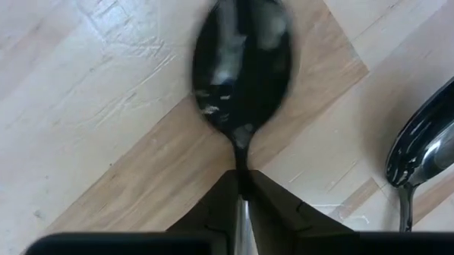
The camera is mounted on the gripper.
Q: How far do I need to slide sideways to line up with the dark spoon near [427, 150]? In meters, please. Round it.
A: Maybe 0.07 m right.
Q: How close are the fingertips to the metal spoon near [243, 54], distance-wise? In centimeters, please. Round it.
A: I estimate 5 cm.
